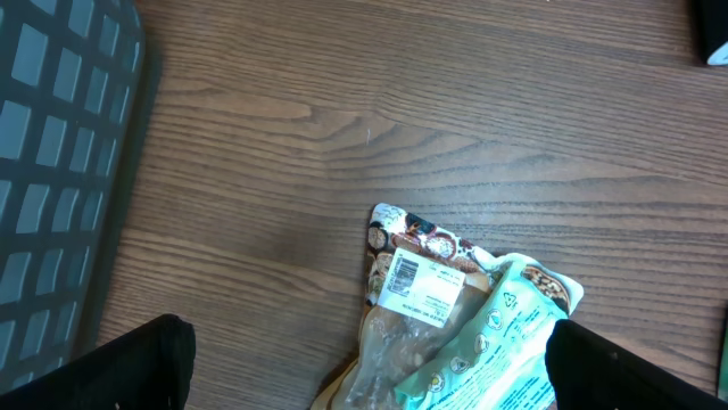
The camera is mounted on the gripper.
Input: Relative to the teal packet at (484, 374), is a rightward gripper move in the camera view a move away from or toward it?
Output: Toward
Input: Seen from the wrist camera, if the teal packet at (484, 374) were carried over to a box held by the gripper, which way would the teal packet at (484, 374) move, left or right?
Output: Left
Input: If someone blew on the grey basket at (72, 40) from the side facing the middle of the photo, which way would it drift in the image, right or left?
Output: Left
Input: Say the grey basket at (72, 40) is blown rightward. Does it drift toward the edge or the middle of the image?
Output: The middle
